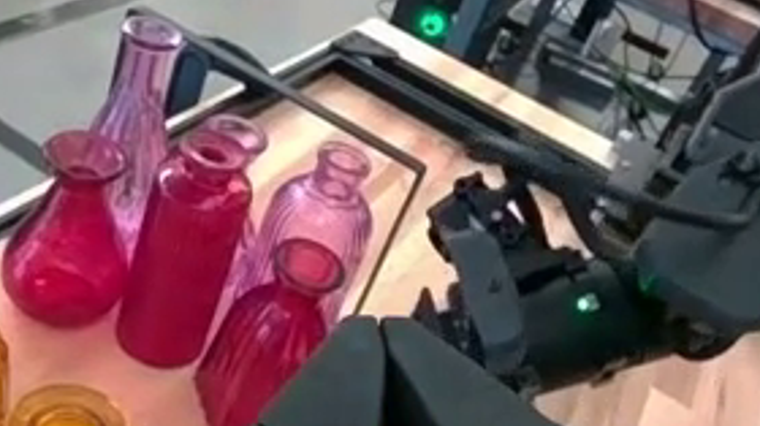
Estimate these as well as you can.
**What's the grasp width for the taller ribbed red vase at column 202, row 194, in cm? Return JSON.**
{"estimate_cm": 5.0}

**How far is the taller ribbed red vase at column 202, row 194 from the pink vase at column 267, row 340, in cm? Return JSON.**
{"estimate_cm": 8.1}

